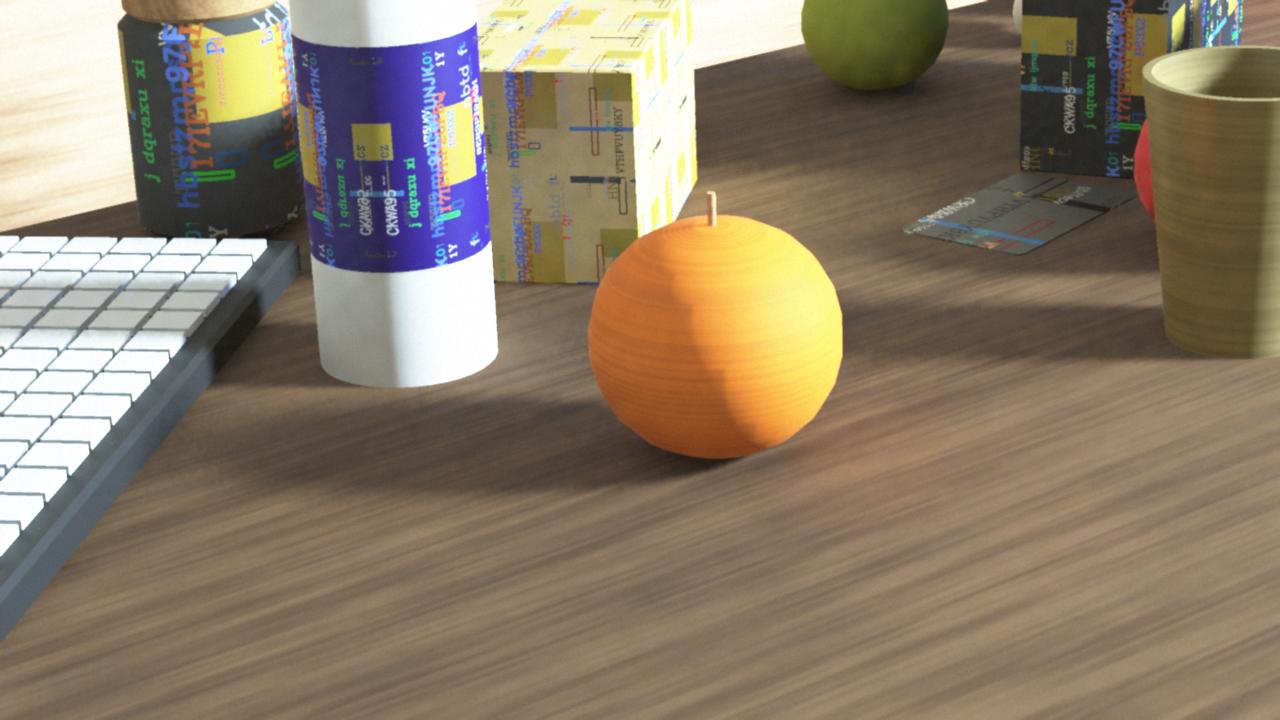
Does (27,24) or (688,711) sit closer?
(688,711)

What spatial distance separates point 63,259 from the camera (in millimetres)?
953

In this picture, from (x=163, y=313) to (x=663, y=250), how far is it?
0.672 feet

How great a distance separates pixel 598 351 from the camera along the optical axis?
787 mm

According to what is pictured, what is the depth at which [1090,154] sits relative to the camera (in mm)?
1049

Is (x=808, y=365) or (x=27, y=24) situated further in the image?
(x=27, y=24)

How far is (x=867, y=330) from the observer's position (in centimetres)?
90.1

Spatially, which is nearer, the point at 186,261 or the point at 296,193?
the point at 186,261

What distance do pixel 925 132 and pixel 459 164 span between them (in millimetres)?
322

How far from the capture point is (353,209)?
2.786 ft

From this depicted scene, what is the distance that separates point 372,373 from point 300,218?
0.189 metres

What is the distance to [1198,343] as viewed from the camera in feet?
2.846

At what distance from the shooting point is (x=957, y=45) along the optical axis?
125.0 centimetres

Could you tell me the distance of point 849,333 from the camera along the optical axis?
89.9cm

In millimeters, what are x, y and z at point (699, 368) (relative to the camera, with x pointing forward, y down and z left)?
(765, 2, -17)

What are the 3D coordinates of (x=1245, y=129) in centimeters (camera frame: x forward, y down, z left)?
(82.6, -7.2, -18.9)

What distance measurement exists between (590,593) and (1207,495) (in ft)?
0.606

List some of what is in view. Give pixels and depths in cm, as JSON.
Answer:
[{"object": "box", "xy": [584, 131], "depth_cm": 93.4}]
